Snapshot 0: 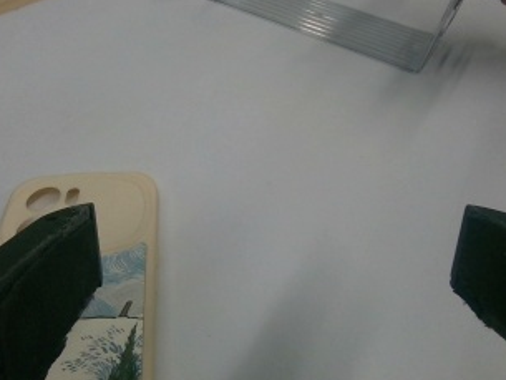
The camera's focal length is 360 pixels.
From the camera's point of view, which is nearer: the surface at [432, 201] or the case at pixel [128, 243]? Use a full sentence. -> In the depth comparison of the surface at [432, 201] and the case at pixel [128, 243], the closer one is the case at pixel [128, 243].
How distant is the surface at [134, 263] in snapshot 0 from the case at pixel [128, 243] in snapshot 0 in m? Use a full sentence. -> From the case at pixel [128, 243] in snapshot 0 to the surface at [134, 263] in snapshot 0 it is 0.014 m.
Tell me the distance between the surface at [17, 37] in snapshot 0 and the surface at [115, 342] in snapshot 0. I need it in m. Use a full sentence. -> The 3D distance between the surface at [17, 37] in snapshot 0 and the surface at [115, 342] in snapshot 0 comes to 0.312 m.
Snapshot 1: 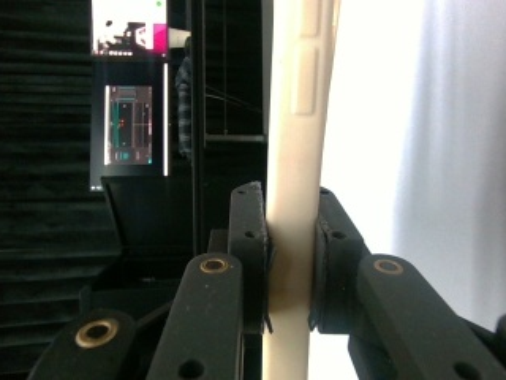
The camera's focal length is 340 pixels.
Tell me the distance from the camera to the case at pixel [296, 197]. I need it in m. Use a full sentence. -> Along the camera's viewing axis, the case at pixel [296, 197] is 0.084 m out.
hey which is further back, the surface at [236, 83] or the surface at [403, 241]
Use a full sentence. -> Of the surface at [236, 83] and the surface at [403, 241], the more distant from the viewpoint is the surface at [236, 83].
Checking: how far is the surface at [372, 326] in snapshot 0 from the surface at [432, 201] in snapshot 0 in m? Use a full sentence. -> Between the surface at [372, 326] in snapshot 0 and the surface at [432, 201] in snapshot 0, the distance is 0.105 m.
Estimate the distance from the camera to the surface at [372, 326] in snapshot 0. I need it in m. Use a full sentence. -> From where the picture was taken, the surface at [372, 326] in snapshot 0 is about 0.184 m away.
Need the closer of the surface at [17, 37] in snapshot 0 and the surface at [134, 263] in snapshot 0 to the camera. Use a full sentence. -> Comparing the surface at [17, 37] in snapshot 0 and the surface at [134, 263] in snapshot 0, the smaller distance from the camera belongs to the surface at [134, 263] in snapshot 0.
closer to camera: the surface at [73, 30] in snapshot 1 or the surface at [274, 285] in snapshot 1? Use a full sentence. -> Measured from the camera, the closer of the surface at [73, 30] in snapshot 1 and the surface at [274, 285] in snapshot 1 is the surface at [274, 285] in snapshot 1.
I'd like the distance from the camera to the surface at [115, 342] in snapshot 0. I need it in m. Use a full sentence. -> The surface at [115, 342] in snapshot 0 appears at a camera distance of 0.159 m.
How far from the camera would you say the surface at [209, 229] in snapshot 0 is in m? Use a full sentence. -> The camera sees the surface at [209, 229] in snapshot 0 at a depth of 0.212 m.
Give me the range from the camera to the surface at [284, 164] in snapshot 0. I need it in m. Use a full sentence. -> The depth of the surface at [284, 164] in snapshot 0 is 0.252 m.
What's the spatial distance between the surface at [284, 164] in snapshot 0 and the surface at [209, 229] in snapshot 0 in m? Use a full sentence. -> The direct distance between the surface at [284, 164] in snapshot 0 and the surface at [209, 229] in snapshot 0 works out to 0.074 m.
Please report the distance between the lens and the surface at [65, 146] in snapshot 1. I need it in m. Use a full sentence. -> From the lens, the surface at [65, 146] in snapshot 1 is about 2.107 m away.
